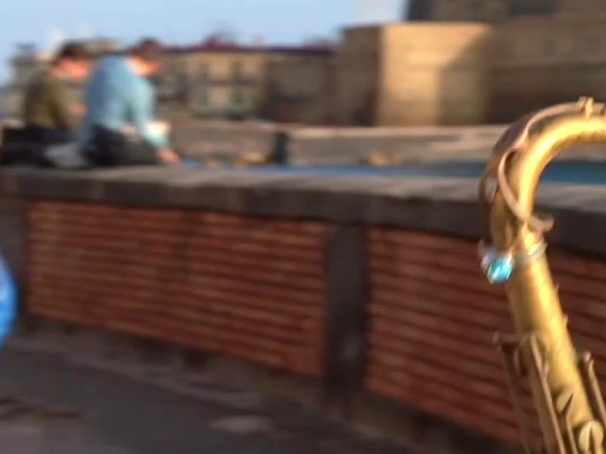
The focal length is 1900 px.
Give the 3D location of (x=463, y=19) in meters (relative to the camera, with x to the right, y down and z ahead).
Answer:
(6.53, -8.47, 77.56)

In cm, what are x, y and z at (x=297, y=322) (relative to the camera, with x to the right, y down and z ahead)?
(-3, 47, 939)

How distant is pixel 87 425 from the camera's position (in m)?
9.20

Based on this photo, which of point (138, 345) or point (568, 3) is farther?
point (568, 3)

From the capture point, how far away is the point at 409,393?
27.3 feet

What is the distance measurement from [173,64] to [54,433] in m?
71.1

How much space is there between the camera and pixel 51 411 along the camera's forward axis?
9.58m

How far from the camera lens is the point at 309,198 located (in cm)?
919

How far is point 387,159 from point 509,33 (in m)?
14.1

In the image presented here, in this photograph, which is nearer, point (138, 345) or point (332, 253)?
point (332, 253)

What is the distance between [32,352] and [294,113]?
6647 centimetres

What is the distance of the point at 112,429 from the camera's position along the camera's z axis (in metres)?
9.07

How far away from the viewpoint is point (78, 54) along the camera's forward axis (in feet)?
42.0

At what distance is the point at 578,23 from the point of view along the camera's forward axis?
2668 inches

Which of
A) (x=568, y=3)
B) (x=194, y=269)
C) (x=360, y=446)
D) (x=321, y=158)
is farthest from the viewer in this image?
(x=568, y=3)

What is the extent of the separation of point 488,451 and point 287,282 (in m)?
2.08

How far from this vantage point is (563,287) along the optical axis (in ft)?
22.9

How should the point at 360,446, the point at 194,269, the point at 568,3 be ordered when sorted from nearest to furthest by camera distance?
the point at 360,446 < the point at 194,269 < the point at 568,3

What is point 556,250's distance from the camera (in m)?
7.04

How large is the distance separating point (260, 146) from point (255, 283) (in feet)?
175

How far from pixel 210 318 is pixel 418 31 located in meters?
60.9

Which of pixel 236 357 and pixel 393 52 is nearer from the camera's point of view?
pixel 236 357

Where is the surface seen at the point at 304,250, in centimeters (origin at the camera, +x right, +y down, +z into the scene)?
(1, 12, 926)
